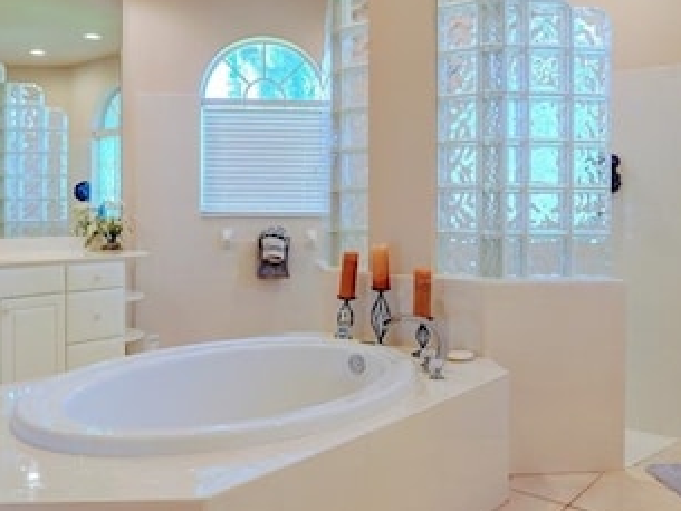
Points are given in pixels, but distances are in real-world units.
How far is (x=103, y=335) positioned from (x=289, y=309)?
1.10m

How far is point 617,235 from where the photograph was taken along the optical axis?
3.24 metres

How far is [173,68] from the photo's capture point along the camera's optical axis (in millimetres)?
3975

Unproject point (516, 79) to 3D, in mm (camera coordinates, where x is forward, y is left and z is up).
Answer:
(2516, -712, 715)

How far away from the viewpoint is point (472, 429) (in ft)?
7.22

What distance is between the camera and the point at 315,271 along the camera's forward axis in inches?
163

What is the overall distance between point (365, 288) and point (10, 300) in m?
1.82

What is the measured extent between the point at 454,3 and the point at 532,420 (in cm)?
173

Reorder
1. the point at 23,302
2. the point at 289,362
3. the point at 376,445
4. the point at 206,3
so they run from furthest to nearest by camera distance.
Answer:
the point at 206,3
the point at 23,302
the point at 289,362
the point at 376,445

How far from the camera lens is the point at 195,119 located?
158 inches

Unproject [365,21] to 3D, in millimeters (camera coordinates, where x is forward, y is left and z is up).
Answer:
(2759, -111, 1041)

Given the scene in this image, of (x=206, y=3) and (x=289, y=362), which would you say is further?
(x=206, y=3)

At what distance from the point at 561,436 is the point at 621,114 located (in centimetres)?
164

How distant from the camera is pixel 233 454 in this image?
154cm

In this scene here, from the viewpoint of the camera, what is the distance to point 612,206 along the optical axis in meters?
3.25

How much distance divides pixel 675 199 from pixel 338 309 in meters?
1.74

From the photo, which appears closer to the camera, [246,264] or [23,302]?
[23,302]

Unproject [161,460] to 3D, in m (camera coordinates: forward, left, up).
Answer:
(1.50, 0.40, -0.46)

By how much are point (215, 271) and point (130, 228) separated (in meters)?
0.58

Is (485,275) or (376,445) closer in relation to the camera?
(376,445)

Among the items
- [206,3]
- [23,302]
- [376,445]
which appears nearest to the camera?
[376,445]

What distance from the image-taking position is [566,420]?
2641mm

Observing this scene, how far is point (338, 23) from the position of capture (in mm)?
2865
